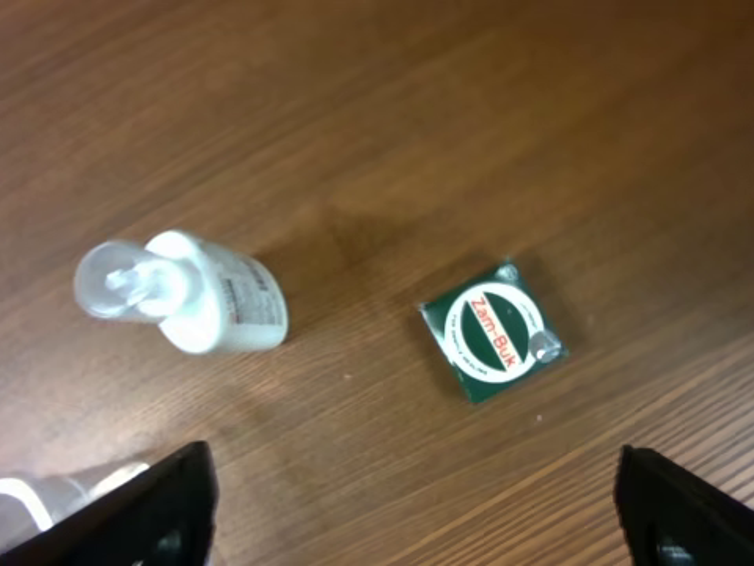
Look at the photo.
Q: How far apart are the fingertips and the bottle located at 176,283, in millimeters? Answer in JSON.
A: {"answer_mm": 166}
